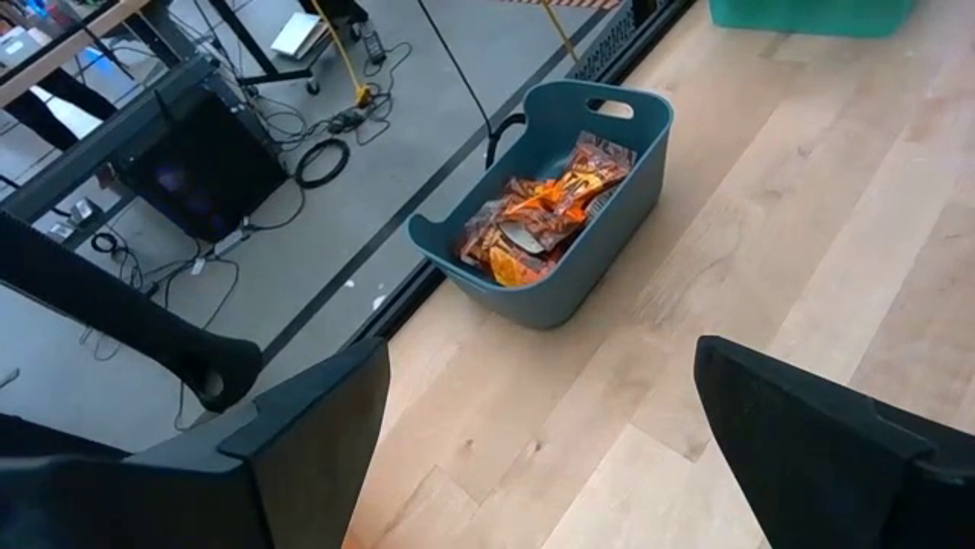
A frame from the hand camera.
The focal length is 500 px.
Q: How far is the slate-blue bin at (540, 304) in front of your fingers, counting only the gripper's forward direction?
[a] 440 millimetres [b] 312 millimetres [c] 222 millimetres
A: [c] 222 millimetres
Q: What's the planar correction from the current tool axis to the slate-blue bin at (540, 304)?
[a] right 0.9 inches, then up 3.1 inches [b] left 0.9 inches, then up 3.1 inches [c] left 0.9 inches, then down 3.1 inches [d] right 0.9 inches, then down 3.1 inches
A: [d] right 0.9 inches, then down 3.1 inches
